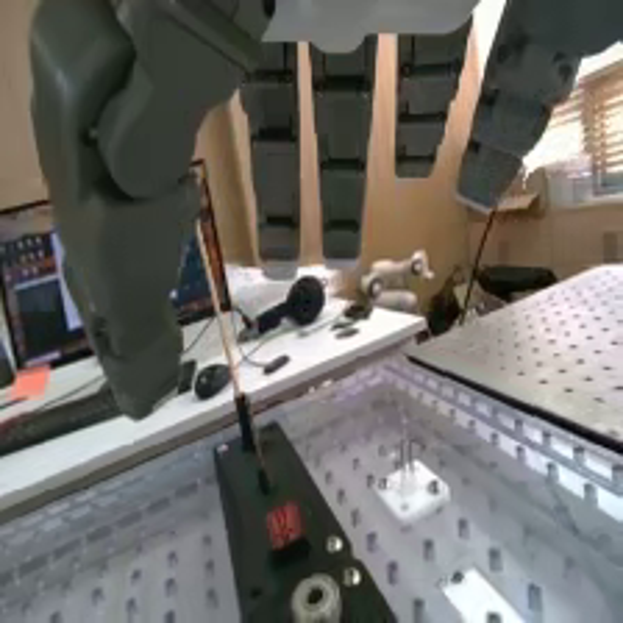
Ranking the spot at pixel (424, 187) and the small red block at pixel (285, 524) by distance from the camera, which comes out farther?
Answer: spot at pixel (424, 187)
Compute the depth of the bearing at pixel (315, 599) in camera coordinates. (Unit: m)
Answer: 0.185
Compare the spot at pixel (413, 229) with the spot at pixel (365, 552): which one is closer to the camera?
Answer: spot at pixel (365, 552)
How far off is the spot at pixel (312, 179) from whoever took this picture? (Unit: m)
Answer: 2.673
